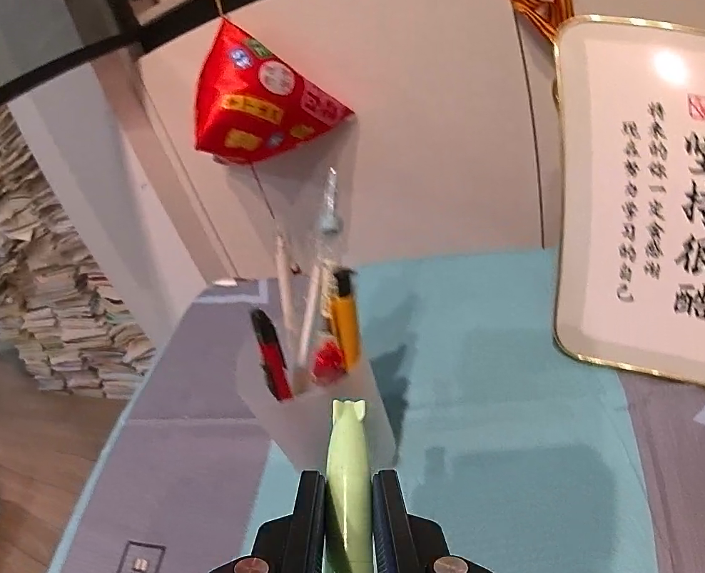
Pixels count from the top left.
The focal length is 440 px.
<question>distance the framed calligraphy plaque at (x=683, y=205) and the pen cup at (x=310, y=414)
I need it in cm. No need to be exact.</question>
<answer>about 26 cm</answer>
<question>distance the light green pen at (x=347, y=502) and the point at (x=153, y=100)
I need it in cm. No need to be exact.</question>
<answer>about 67 cm</answer>
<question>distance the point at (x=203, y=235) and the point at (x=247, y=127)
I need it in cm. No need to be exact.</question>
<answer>about 31 cm</answer>
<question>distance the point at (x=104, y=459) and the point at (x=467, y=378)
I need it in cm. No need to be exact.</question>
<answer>about 32 cm</answer>
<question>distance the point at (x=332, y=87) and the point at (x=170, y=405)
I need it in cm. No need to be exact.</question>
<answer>about 43 cm</answer>
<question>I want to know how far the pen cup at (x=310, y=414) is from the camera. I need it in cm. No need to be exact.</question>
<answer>about 21 cm</answer>
